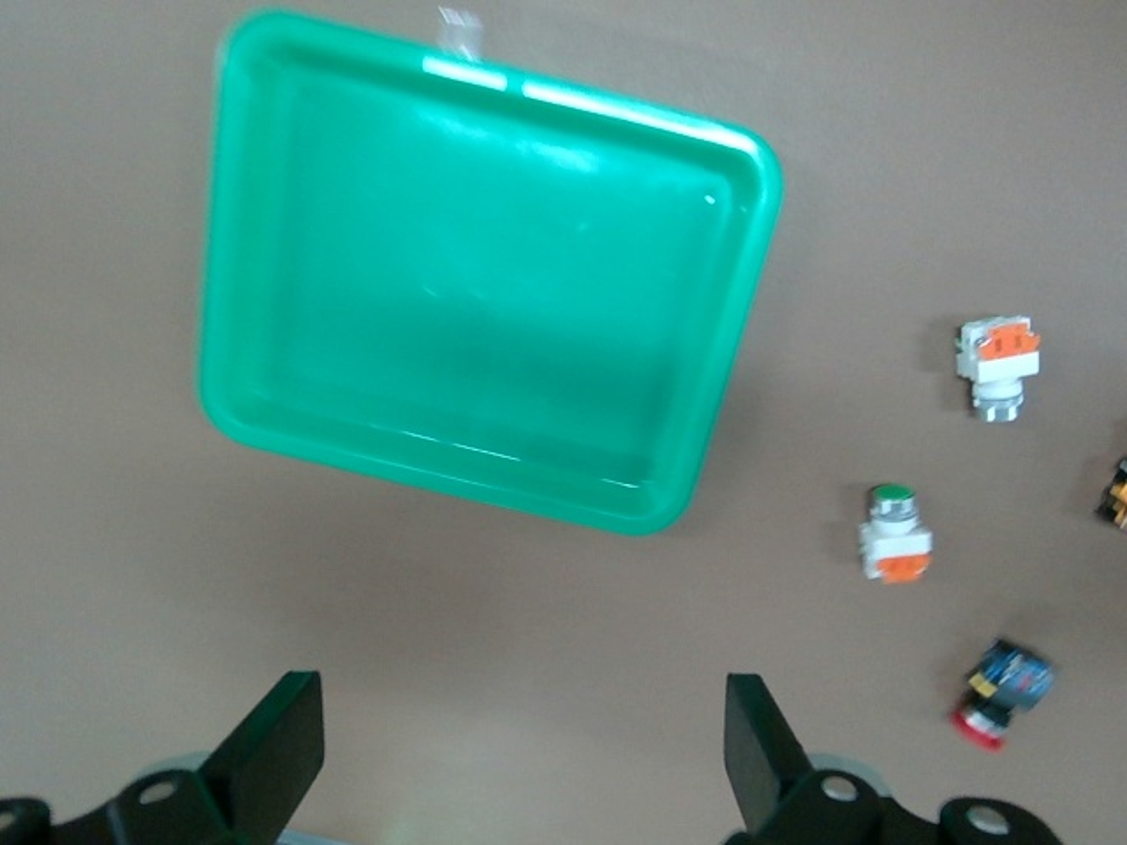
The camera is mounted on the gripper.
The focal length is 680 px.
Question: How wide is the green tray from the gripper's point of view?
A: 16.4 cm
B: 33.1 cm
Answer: B: 33.1 cm

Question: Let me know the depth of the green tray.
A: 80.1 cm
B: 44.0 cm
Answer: B: 44.0 cm

